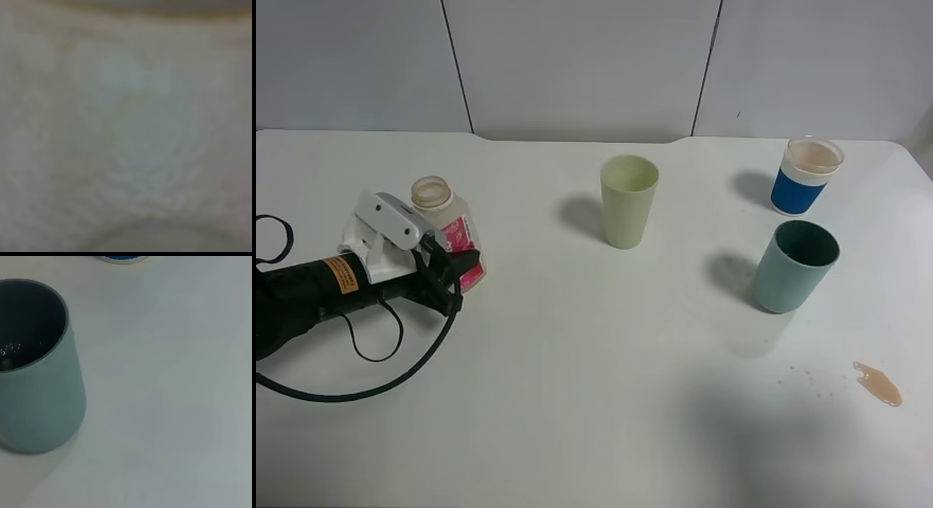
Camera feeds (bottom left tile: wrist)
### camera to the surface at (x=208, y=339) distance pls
43.0 cm.

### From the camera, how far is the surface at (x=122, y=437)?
37.9 cm.

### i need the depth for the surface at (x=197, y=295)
46.3 cm.

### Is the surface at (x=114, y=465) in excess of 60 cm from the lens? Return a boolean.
False

